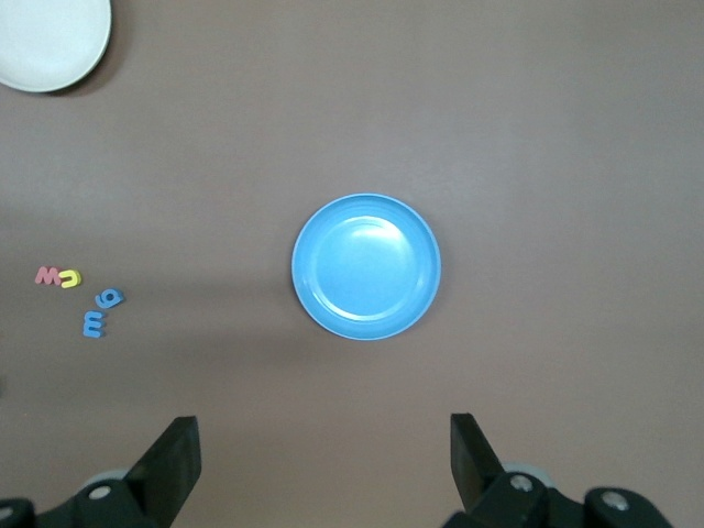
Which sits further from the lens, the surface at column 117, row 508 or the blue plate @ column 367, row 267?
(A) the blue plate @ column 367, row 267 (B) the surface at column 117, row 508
(A)

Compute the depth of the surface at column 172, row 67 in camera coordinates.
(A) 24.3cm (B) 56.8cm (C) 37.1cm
(B)

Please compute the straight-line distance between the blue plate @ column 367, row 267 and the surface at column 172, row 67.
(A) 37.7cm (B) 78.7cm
(A)

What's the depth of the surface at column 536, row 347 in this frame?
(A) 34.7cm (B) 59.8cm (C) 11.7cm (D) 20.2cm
(B)

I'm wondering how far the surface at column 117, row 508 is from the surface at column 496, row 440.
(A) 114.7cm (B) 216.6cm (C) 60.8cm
(C)

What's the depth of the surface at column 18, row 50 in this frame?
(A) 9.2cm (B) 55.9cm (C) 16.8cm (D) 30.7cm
(B)

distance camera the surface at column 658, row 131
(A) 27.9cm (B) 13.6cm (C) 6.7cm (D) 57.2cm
(D)

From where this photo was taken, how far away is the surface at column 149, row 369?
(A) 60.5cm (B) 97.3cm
(A)

